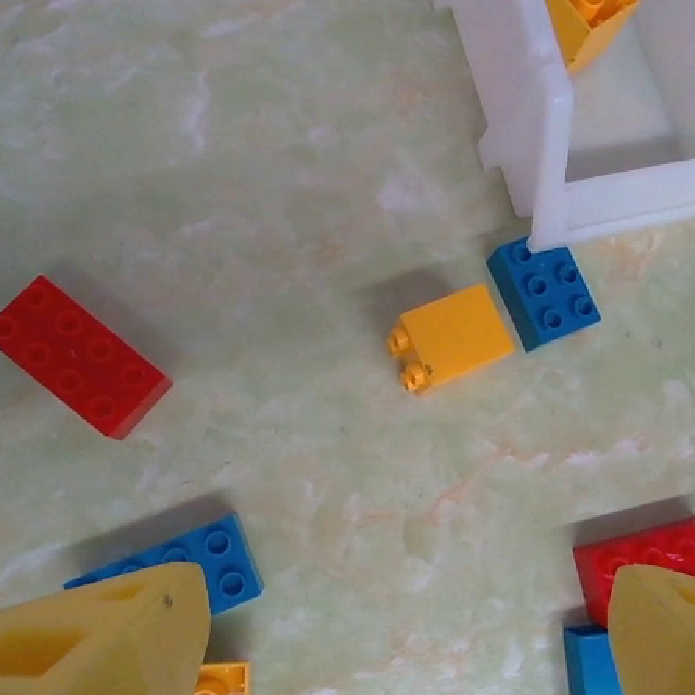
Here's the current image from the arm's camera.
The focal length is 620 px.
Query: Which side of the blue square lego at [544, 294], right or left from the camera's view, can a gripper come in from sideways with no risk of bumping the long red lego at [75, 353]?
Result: right
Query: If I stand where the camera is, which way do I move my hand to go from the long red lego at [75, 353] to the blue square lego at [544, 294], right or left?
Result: right
